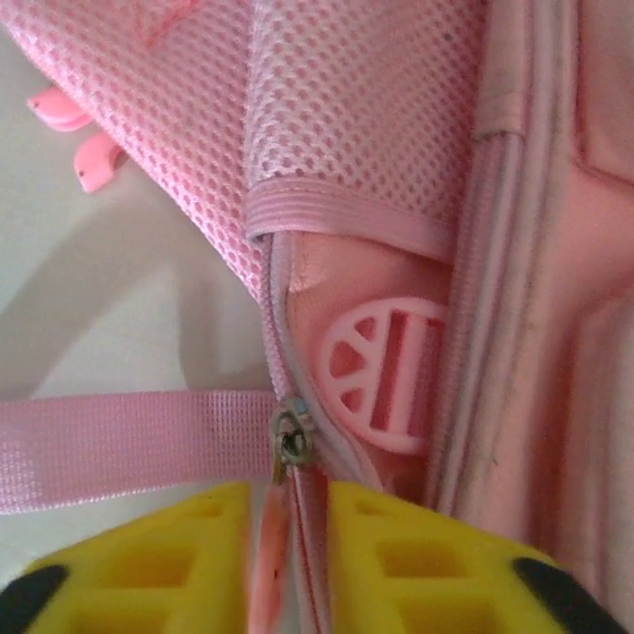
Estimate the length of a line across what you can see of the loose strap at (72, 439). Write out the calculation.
True size ~ 2.7 cm
Edge pixels: (68, 397), (78, 502)
Size in the image = sqrt((78 - 68)**2 + (502 - 397)**2) = 105 px
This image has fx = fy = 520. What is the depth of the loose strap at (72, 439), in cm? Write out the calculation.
Depth = focal length * true size / size in the image = 520 * 2.7 / 105 = 13.4 cm
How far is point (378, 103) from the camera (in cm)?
11.0
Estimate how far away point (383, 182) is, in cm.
11.1
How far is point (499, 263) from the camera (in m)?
0.109
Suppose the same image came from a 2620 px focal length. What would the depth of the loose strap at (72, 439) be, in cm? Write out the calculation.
Depth = focal length * true size / size in the image = 2620 * 2.7 / 105 = 67.4 cm
